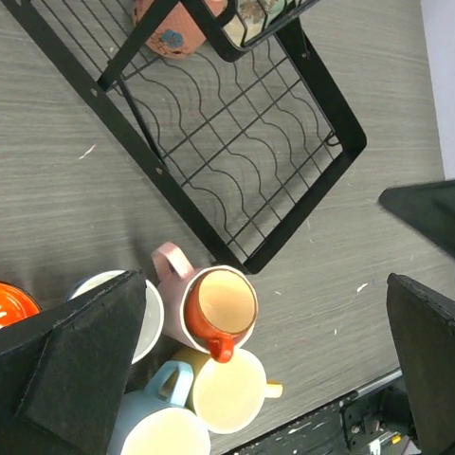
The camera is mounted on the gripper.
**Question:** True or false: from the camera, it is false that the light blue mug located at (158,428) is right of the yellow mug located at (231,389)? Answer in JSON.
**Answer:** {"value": "true"}

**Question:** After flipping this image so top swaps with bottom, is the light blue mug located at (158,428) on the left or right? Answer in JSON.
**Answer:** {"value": "left"}

